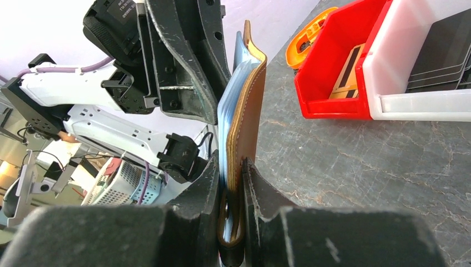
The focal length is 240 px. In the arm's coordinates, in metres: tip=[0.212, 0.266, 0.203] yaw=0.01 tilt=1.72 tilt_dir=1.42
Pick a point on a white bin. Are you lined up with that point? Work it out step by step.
White bin: pixel (412, 14)
Spot straight below the gripper: (383, 257)
Offset right in the image ≈ 0.178 m
Offset up in the image ≈ 0.217 m
Image right, in the arm's axes = (cos(yaw), sin(yaw)) = (cos(0.01), sin(0.01)) = (1.000, 0.010)
Image up, in the arm's axes = (-sin(yaw), cos(yaw)) = (-0.010, 1.000)
Move = offset right · image right + offset up · image up = 0.178 · (1.000, 0.010) + 0.217 · (-0.010, 1.000) = (0.176, 0.219) m
Target = tip + move = (0.212, 0.266) + (0.176, 0.219) = (0.388, 0.485) m
Length of the move = √(0.176² + 0.219²) = 0.281 m
Lined up (within 0.02 m)? 0.281 ≥ 0.02, so no
